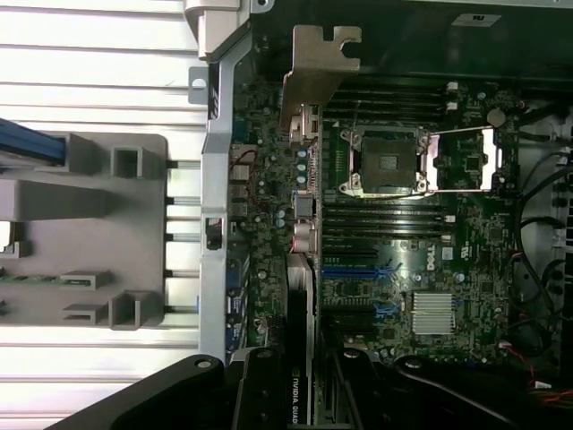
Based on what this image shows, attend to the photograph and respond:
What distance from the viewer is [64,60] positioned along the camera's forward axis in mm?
375

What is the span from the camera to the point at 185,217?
38.5cm

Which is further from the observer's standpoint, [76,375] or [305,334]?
[76,375]

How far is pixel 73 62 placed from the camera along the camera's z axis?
37.6 cm

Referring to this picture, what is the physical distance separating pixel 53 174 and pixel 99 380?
229mm

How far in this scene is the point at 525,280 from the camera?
1.252 feet

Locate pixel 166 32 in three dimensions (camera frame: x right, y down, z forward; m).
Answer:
(-0.129, -0.201, 0.376)

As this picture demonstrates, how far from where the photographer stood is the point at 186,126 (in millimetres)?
381

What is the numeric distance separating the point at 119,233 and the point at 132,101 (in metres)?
0.14

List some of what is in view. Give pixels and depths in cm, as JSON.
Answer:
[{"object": "gpu", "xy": [301, 287], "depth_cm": 14.3}, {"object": "open processor socket", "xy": [389, 162], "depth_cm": 36.8}]

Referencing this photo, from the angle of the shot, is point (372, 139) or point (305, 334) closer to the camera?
point (305, 334)

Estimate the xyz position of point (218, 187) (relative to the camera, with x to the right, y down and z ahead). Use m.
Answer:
(-0.042, -0.019, 0.217)

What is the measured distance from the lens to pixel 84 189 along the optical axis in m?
0.34

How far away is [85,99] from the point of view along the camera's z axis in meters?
0.38

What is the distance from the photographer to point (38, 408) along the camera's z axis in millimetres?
383

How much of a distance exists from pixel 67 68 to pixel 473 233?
1.545 ft

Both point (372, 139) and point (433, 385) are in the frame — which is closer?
point (433, 385)

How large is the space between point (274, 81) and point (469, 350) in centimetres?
35.5
